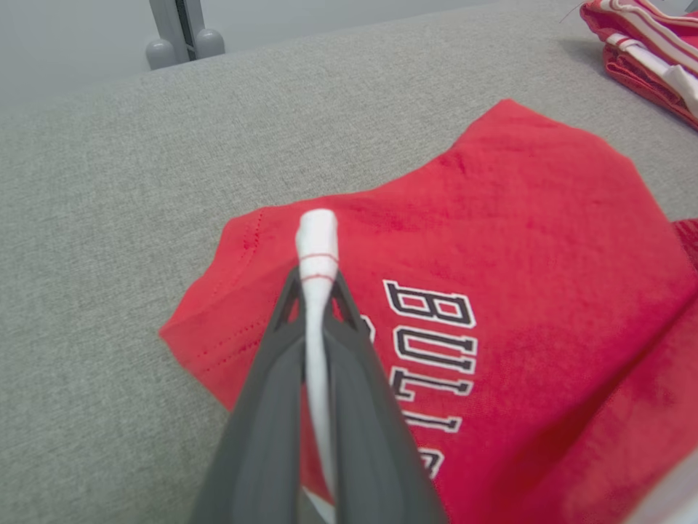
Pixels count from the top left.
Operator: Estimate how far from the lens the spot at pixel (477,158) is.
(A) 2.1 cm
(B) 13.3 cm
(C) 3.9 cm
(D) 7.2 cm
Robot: B
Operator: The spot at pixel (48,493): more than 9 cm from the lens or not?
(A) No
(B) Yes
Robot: B
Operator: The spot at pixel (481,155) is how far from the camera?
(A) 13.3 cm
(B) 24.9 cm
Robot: A
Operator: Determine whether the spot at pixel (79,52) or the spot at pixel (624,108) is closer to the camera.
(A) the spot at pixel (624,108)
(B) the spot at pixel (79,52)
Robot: A
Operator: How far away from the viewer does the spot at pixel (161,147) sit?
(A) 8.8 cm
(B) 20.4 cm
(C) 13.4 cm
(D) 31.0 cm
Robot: B
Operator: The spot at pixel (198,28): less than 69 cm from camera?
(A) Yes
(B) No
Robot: A
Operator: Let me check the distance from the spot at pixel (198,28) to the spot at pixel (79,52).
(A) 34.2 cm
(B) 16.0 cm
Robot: B
